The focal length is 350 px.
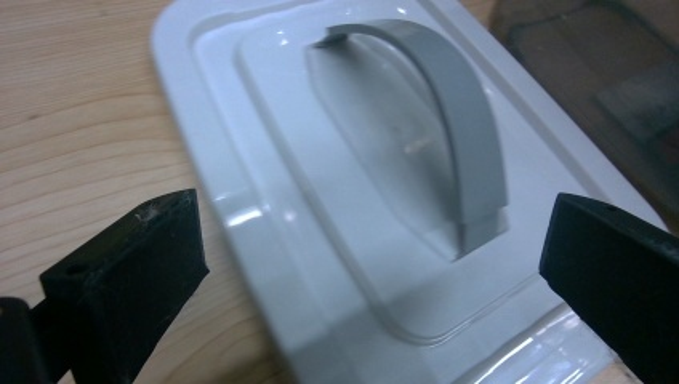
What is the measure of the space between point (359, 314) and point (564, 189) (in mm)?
118

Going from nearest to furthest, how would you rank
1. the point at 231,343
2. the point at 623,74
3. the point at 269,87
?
the point at 231,343
the point at 269,87
the point at 623,74

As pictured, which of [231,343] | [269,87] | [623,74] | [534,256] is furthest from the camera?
[623,74]

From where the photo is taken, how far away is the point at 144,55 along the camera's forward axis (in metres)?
0.18

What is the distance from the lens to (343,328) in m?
0.13

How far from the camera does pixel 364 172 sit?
0.528 feet

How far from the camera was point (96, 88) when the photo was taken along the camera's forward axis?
16.4cm

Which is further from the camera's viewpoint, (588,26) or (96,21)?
(588,26)

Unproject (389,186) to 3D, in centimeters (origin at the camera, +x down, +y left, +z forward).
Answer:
(-0.2, -2.4, 15.9)

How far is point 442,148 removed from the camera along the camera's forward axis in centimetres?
17.1

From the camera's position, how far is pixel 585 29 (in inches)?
8.73

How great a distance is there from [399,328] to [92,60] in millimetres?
192

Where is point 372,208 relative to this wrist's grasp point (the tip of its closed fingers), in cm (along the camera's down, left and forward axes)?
(0.1, -0.5, 4.1)

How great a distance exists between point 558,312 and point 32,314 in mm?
165

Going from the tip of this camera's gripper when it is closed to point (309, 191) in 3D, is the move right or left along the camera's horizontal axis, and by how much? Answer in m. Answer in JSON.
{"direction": "left", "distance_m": 0.023}

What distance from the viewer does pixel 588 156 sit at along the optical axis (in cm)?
17.6

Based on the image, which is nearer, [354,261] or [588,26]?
[354,261]

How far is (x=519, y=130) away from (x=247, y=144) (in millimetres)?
139

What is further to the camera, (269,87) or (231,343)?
(269,87)

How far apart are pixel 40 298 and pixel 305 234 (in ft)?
0.32

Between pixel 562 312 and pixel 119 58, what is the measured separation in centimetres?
23.6

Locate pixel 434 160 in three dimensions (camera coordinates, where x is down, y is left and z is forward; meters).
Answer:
(-0.015, -0.047, 0.167)

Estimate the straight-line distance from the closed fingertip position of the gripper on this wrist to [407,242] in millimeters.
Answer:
43

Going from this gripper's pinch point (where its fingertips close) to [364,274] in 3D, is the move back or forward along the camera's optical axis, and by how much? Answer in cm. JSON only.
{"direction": "forward", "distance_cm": 2.8}

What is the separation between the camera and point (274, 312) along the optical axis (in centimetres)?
12.9

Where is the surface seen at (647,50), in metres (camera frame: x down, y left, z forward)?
(-0.090, -0.197, 0.219)

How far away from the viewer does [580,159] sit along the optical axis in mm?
175
